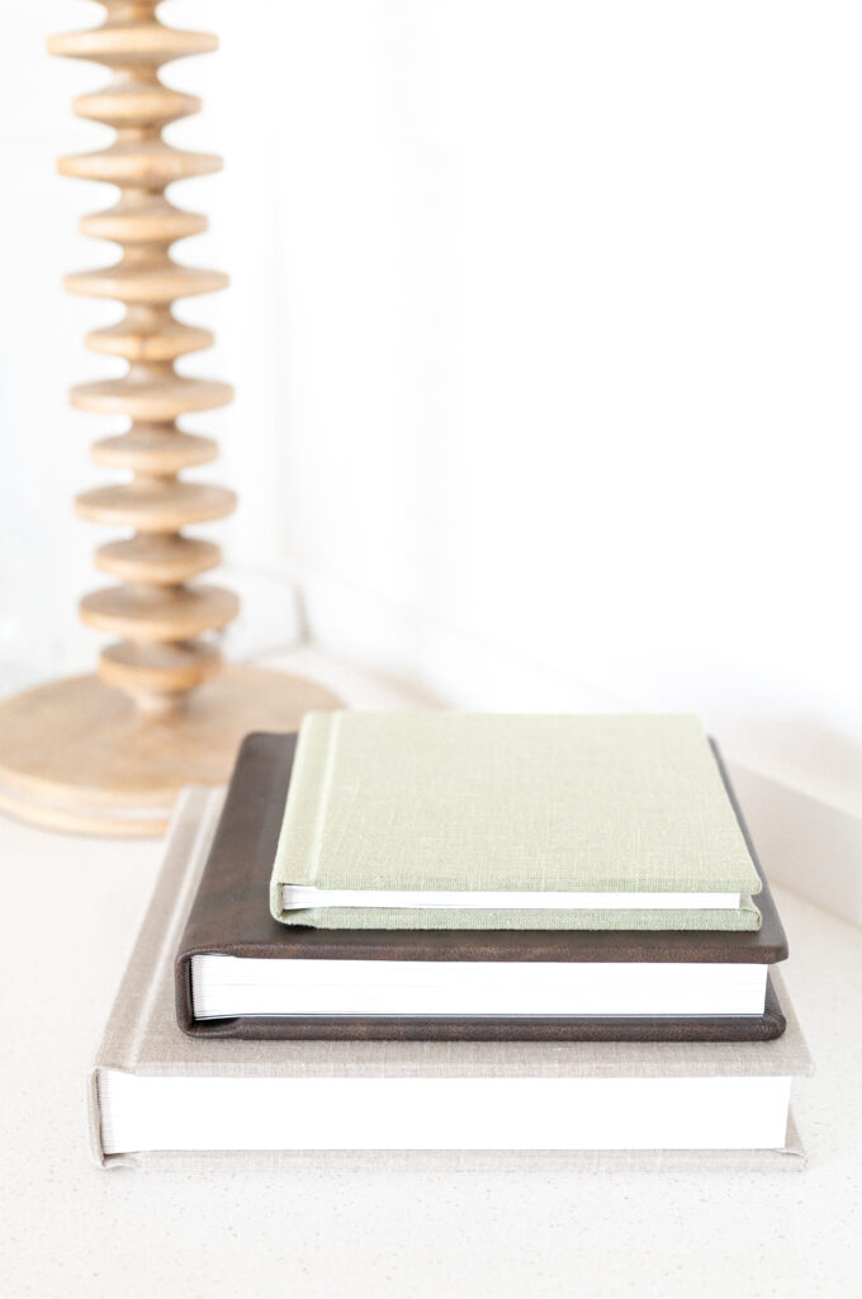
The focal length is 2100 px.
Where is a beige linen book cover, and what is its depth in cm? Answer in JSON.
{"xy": [233, 1059], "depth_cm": 88.0}
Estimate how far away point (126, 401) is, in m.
1.180
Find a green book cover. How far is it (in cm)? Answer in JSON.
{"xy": [514, 821], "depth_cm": 92.8}
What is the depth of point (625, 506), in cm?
121.3
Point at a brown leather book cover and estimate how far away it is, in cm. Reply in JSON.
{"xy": [264, 936], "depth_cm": 87.8}
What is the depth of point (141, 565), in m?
1.222
